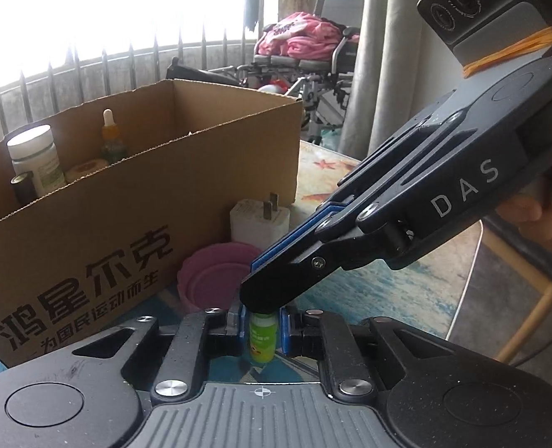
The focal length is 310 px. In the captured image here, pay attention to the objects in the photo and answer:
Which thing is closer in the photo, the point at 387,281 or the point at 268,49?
the point at 387,281

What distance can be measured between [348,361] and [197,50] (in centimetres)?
198.8

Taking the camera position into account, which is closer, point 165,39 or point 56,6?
point 56,6

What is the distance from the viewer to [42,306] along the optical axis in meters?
0.145

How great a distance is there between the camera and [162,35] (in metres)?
1.457

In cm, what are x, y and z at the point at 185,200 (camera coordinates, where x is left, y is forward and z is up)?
(6.3, 21.0, 1.7)

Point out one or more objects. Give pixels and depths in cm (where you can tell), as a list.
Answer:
- bench (408,283): 26.7 cm
- small green bottle (261,337)

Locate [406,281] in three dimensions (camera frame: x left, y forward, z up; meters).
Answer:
(-0.122, 0.269, -0.054)

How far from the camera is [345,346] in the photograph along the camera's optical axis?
77mm

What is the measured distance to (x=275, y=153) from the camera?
26.8 centimetres

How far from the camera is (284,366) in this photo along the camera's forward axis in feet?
0.642

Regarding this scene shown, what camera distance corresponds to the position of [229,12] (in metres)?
1.634

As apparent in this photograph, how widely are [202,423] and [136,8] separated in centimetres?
188.0

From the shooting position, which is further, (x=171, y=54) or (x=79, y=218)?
(x=171, y=54)

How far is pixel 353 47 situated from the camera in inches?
46.54

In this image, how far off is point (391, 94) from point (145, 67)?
1335 mm

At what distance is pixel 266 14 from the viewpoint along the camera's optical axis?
1.797 meters

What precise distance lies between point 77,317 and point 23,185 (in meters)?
0.144
